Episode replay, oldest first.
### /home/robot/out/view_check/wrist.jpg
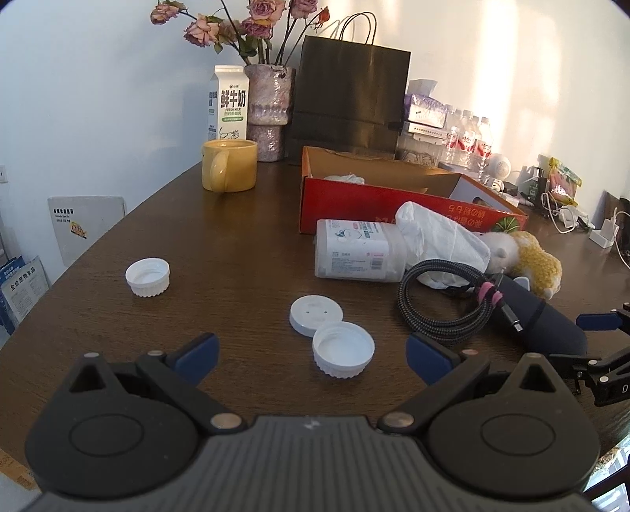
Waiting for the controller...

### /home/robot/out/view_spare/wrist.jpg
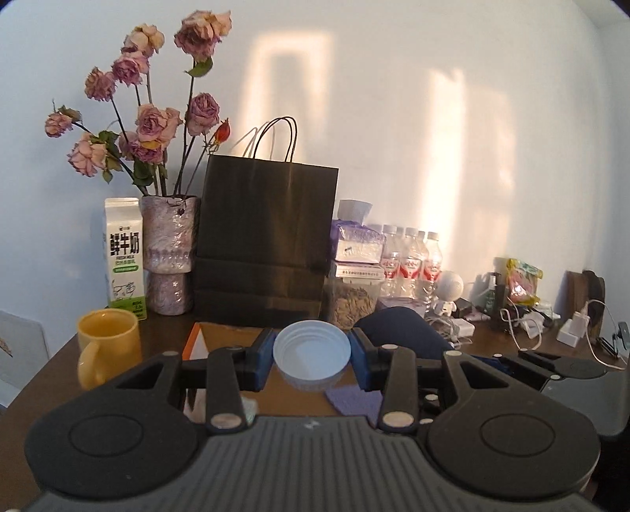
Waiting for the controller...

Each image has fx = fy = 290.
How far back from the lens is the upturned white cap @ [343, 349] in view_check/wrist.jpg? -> roughly 18.4 cm
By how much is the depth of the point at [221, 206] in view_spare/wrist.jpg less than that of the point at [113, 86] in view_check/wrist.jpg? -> 10.4 cm
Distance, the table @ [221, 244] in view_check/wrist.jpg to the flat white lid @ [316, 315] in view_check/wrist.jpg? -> roughly 15.2 cm
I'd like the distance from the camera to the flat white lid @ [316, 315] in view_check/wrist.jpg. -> roughly 21.8 cm
